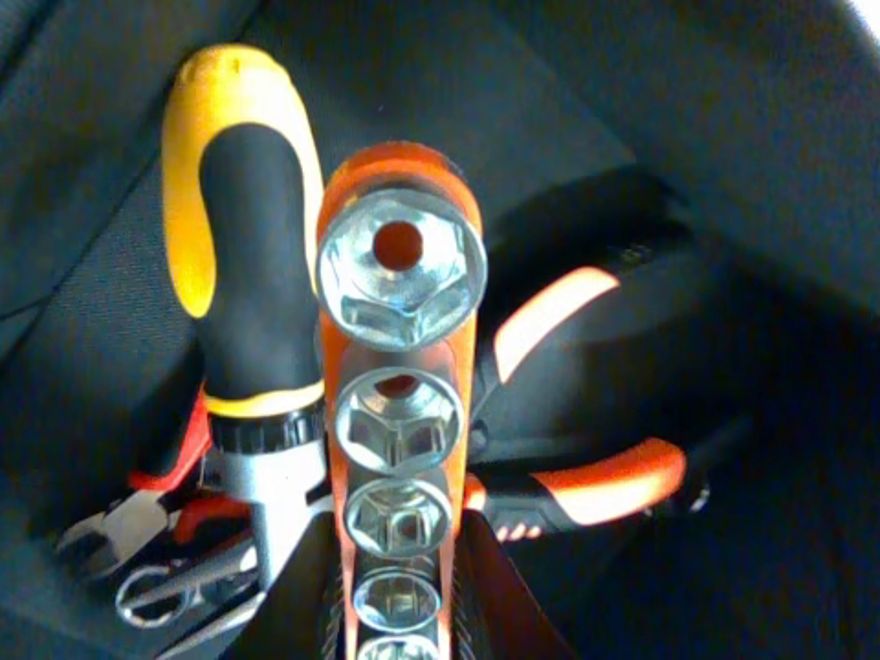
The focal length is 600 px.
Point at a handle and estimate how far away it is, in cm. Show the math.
Pixel: (241, 164)
Edges: (236, 45), (251, 419)
Span in the image = sqrt((251 - 236)^2 + (419 - 45)^2) = 374 px
Real span: about 6.8 cm
Depth = focal length * real span / span in the image = 600 * 6.8 / 374 = 10.9 cm
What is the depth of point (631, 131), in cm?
14.4
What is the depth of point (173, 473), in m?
0.140
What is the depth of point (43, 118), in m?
0.075
